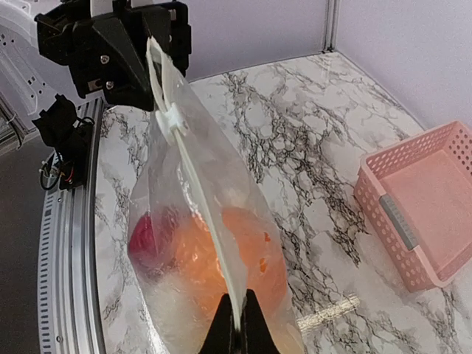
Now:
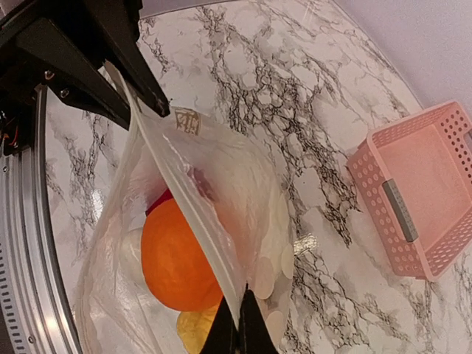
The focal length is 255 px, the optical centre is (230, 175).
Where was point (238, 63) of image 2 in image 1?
[257, 118]
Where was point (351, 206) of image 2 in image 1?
[359, 230]
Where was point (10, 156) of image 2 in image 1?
[65, 191]
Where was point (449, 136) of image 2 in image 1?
[459, 157]
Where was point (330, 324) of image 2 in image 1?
[341, 340]
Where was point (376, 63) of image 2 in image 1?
[382, 104]
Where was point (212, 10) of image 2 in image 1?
[236, 75]
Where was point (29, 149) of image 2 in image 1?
[82, 186]
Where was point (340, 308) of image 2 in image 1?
[351, 325]
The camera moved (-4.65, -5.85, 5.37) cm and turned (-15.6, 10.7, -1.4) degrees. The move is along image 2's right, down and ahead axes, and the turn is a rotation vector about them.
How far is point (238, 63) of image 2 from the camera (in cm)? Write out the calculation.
Same point in image 1: (257, 118)
Lens distortion: too large to triangulate
Depth ≈ 41.4 cm
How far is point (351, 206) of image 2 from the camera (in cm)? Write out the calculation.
Same point in image 1: (359, 230)
Lens distortion: too large to triangulate
Depth ≈ 33.5 cm
